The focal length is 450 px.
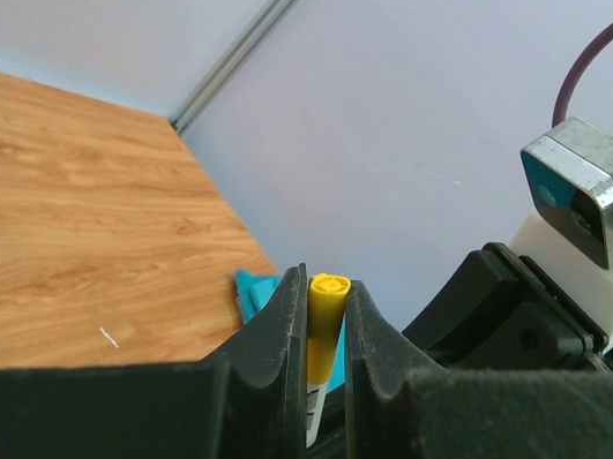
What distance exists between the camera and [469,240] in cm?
72.1

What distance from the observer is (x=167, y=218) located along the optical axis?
26.29 inches

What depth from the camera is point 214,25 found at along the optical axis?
81.4cm

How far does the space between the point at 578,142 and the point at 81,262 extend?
19.06 inches

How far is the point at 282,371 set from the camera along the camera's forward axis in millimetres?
76

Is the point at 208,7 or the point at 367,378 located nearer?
the point at 367,378

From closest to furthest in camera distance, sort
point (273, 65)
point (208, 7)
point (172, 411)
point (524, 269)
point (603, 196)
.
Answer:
point (172, 411)
point (603, 196)
point (524, 269)
point (208, 7)
point (273, 65)

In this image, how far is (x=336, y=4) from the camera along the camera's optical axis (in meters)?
0.81

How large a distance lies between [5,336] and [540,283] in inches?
15.92

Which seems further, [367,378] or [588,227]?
[588,227]

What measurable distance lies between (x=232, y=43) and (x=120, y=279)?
1.815 ft

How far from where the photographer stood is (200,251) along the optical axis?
2.191 ft

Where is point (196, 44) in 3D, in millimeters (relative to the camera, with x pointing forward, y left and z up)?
(824, 197, 335)

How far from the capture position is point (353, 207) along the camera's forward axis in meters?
0.80

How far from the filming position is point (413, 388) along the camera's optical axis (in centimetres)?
3.6

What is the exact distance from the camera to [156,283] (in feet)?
1.82

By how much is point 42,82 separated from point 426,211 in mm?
630

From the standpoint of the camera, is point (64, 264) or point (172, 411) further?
point (64, 264)

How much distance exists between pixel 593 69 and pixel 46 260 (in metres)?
0.75

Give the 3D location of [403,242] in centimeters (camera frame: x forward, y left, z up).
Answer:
(76.7, -16.7, -2.3)

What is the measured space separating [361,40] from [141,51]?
0.38 meters

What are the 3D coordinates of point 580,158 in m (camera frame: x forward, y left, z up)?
(0.145, -0.092, 0.024)

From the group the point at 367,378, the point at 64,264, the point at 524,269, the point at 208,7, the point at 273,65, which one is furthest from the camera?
the point at 273,65
